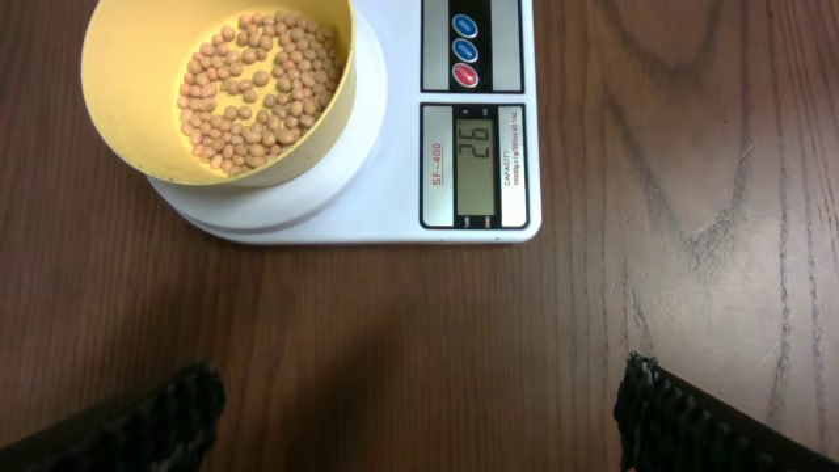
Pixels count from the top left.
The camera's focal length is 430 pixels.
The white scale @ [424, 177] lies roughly 13.9 cm from the fingertips.
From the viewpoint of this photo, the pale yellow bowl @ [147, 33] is 19.9 cm away.
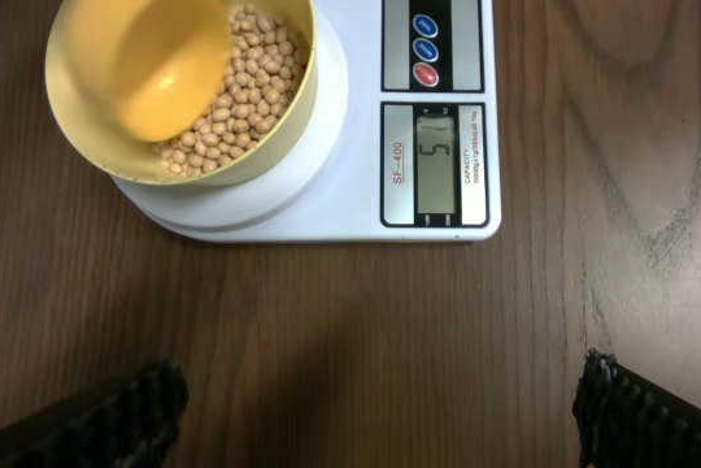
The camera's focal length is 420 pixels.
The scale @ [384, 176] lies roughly 13.6 cm from the fingertips.
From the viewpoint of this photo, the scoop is 18.9 cm away.
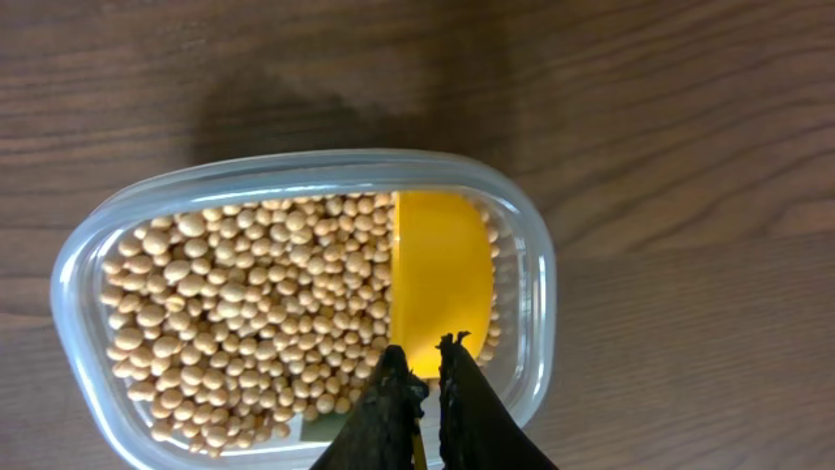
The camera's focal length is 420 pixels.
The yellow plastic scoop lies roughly 6.5 cm from the fingertips.
